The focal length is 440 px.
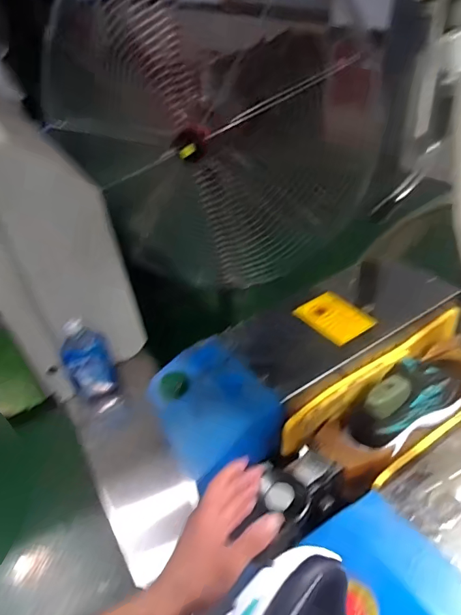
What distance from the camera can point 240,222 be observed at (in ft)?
3.39

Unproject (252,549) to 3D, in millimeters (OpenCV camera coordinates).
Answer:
(20, 216, 371)

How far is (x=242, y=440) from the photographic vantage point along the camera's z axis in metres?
0.63

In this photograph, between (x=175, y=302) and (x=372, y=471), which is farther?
(x=175, y=302)

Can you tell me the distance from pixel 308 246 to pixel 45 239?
62.0cm

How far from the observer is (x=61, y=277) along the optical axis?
892mm

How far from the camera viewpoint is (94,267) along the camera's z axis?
909 millimetres

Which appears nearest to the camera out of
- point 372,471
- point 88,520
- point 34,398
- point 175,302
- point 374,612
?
point 374,612

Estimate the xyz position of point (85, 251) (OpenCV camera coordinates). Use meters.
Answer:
(-0.291, -0.110, 0.882)

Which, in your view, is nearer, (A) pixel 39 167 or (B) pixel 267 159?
(A) pixel 39 167

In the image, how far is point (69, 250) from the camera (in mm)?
862

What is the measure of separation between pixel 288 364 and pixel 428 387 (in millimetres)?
697

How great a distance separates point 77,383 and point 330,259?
68.2 cm

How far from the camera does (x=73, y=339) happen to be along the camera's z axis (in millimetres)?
932

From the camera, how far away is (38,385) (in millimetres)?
970

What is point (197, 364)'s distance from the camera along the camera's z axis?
2.335 feet

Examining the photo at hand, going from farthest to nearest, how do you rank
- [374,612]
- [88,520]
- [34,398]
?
[34,398]
[88,520]
[374,612]

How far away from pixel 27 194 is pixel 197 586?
65.7 centimetres

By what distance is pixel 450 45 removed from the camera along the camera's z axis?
28.8 centimetres

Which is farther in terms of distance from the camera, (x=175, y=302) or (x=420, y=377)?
(x=175, y=302)

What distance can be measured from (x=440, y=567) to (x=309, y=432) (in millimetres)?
247

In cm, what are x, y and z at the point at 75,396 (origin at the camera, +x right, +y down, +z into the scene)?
(-36.4, 21.0, 99.8)

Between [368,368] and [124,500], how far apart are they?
509 millimetres
